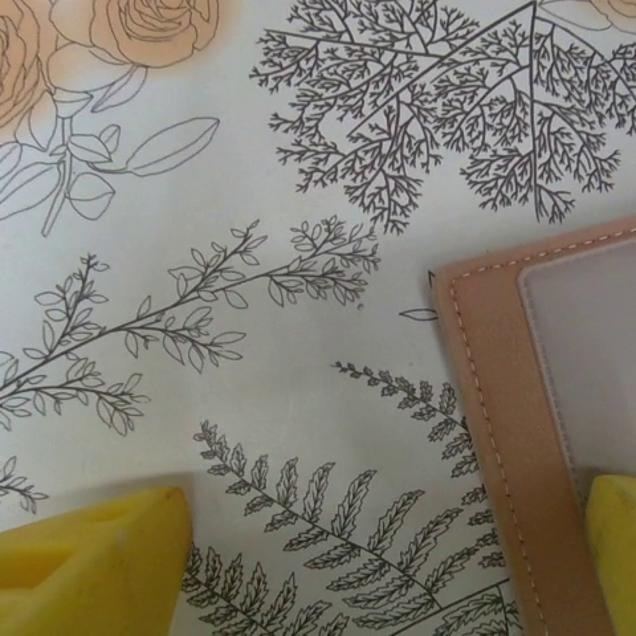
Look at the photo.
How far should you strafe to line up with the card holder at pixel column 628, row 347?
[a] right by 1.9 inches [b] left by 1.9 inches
[a]
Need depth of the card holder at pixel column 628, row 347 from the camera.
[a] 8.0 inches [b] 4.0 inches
[b]
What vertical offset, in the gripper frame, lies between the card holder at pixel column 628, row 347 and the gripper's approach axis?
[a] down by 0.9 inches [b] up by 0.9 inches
[b]
